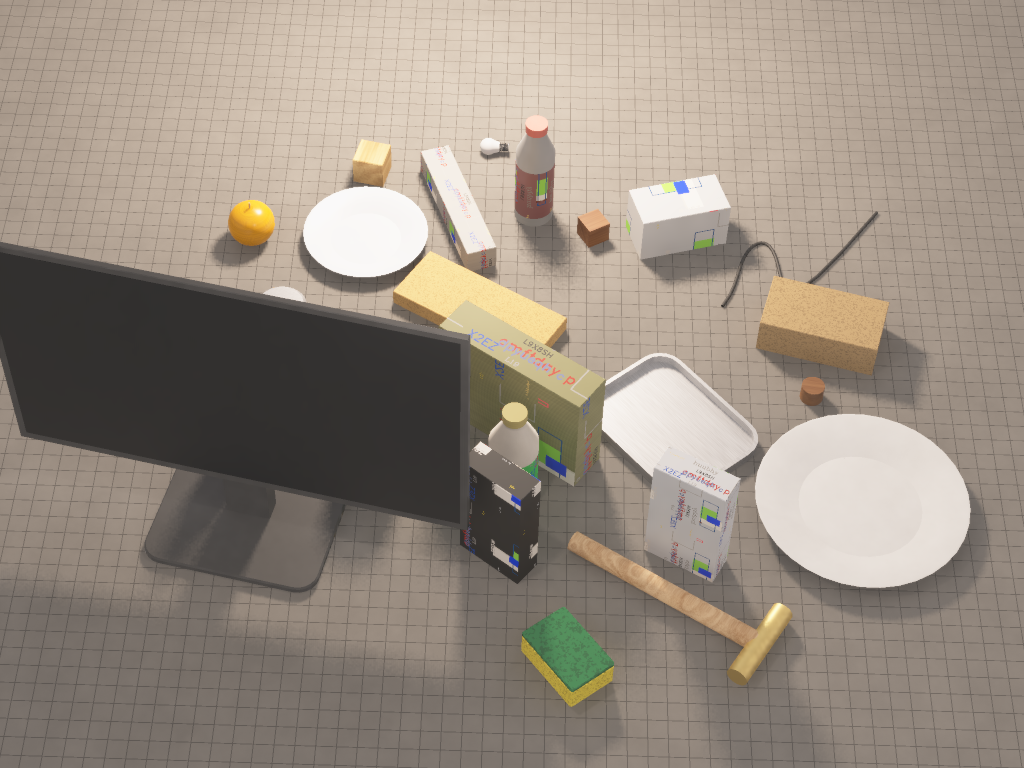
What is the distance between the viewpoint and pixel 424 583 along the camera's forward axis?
98.03 inches

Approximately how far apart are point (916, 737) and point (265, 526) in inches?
32.06

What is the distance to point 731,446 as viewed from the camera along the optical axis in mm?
2627

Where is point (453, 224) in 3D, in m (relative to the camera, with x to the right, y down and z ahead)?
(-0.080, -0.218, 2.819)

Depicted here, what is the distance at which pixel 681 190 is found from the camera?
281.8 centimetres

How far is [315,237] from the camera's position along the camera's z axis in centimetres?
282.8

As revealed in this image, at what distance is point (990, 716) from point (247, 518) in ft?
3.00

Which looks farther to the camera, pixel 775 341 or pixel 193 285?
pixel 775 341

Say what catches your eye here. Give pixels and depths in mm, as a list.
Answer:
- box (691, 513): 2422 mm

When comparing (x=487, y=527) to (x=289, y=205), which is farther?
(x=289, y=205)

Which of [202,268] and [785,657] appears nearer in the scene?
[785,657]

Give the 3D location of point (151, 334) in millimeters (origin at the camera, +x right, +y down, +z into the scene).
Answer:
(-399, -55, 2289)

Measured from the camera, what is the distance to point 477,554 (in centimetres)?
251.1

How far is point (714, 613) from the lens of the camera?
8.008 ft

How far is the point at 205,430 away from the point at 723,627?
649 millimetres

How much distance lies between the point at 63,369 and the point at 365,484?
37.2 cm

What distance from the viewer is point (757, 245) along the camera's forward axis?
9.363 ft

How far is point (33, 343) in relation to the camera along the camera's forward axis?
235.6 centimetres
